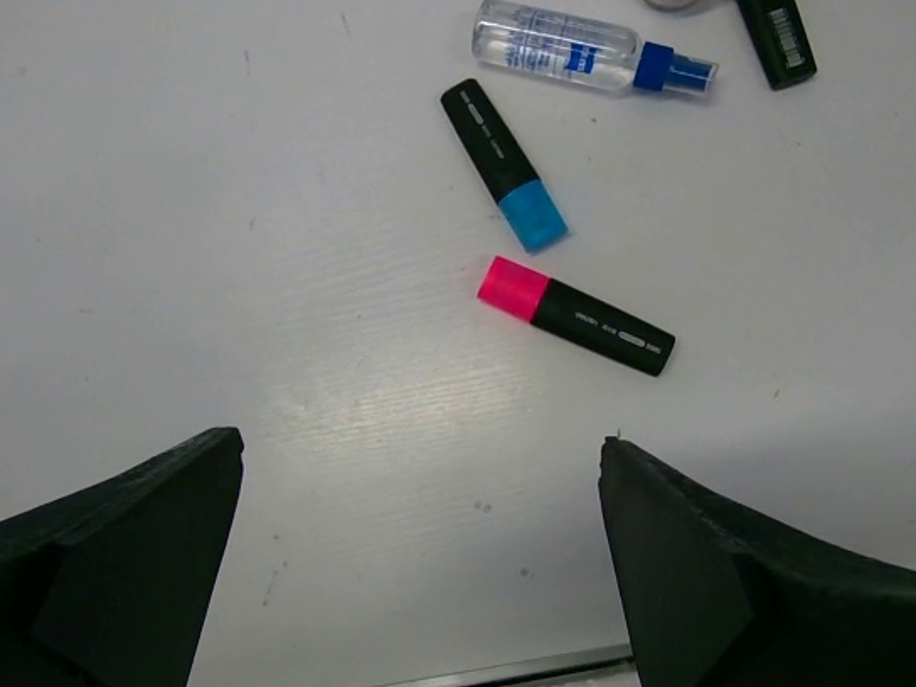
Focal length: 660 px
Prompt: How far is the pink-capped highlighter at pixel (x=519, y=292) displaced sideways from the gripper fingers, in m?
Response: 0.045 metres right.

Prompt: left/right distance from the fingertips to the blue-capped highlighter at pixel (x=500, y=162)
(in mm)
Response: 35 millimetres right.

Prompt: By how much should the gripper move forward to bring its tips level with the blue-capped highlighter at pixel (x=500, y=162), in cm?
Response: ~23.5 centimetres.

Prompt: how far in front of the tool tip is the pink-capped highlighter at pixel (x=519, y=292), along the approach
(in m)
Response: ~0.174 metres.

